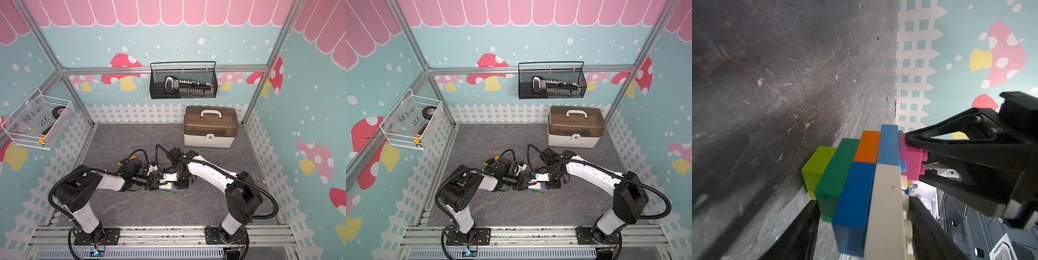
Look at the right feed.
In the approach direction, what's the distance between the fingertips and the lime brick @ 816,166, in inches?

1.2 in

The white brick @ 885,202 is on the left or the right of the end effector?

right

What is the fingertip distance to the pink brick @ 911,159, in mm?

71 mm

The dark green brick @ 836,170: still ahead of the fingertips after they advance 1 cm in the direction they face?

yep

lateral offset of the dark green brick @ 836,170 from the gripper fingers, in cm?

2.0 cm left

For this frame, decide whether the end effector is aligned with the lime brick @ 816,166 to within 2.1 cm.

nope

